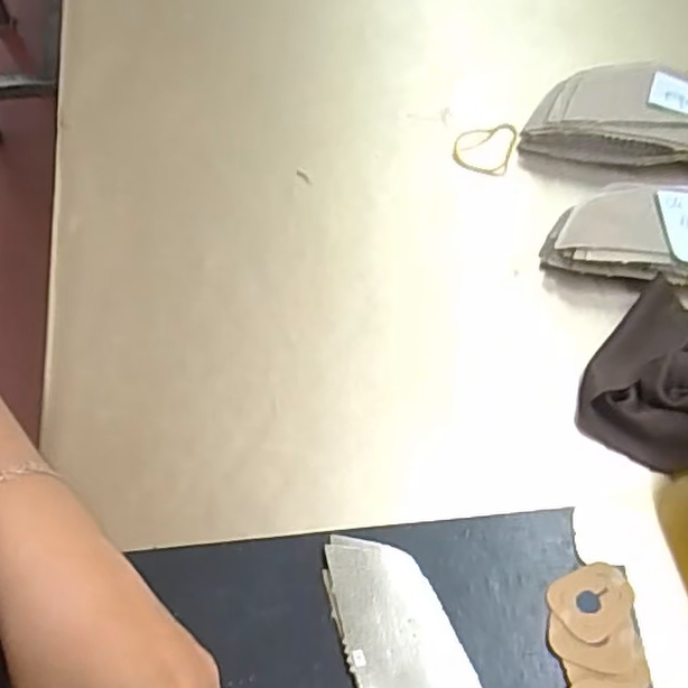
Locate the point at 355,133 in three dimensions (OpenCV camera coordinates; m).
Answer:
(0.007, -0.135, 0.533)

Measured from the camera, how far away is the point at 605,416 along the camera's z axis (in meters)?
0.420

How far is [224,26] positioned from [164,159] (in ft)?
0.399

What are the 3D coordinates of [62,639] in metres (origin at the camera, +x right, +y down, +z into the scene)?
(-0.095, 0.099, 0.236)

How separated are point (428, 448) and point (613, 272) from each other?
15.5 cm

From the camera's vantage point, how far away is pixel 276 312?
0.463m

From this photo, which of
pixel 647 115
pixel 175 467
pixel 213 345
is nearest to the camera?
pixel 175 467

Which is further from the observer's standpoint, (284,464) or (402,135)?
(402,135)

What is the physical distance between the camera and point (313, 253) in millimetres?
486

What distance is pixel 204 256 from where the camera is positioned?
0.484 meters

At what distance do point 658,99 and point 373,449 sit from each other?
28.7 cm

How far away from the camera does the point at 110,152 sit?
522 millimetres

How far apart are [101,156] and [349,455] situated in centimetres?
26.6

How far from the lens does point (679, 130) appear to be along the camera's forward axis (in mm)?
498

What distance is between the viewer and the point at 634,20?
602mm

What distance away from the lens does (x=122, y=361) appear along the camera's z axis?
434 mm

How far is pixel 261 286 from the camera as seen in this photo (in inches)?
18.59

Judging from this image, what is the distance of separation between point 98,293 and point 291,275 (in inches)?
4.65

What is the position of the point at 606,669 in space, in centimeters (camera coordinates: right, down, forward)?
(12.3, 15.2, 32.8)

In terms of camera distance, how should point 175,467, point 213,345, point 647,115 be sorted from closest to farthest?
1. point 175,467
2. point 213,345
3. point 647,115

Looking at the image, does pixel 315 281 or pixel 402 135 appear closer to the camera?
pixel 315 281

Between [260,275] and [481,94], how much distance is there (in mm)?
202
